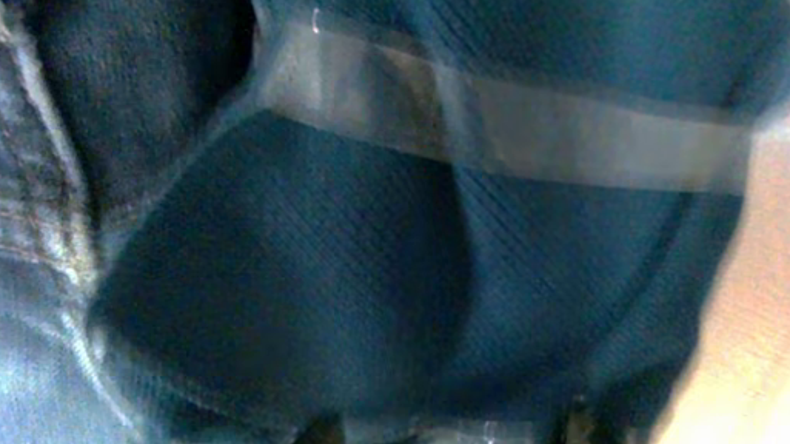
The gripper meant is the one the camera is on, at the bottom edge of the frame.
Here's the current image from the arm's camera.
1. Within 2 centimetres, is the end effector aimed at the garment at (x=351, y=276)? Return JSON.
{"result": false}
